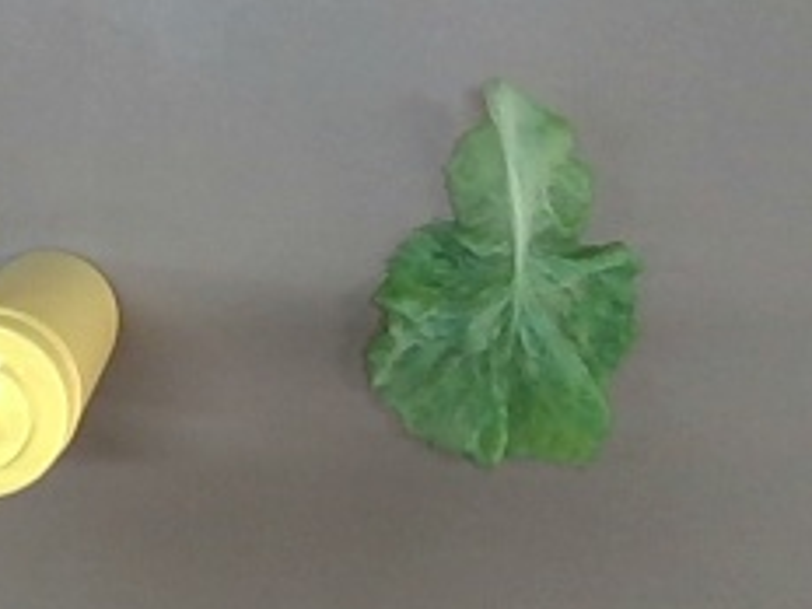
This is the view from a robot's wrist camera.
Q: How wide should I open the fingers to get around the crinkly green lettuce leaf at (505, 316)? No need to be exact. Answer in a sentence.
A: That'd be about 106 millimeters.
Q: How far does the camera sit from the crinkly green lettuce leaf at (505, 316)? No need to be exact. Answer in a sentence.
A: It's about 596 millimeters away.
